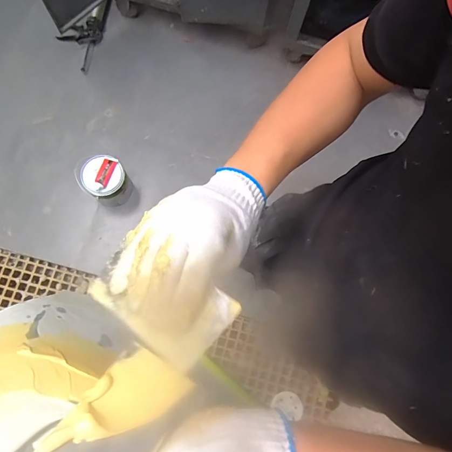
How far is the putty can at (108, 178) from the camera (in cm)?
133.3
